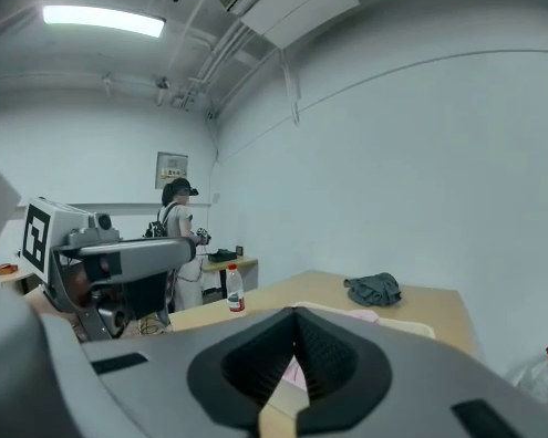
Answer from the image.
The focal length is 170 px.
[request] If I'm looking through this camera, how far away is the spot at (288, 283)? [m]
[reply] 1.034 metres
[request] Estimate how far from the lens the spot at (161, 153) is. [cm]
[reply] 225.3 centimetres
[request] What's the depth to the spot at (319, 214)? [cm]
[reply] 128.4 centimetres
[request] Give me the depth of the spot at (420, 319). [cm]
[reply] 44.8 centimetres
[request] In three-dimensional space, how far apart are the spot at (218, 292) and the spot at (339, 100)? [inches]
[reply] 118.0 inches
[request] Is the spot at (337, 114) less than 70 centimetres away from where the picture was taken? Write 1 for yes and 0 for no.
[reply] 0
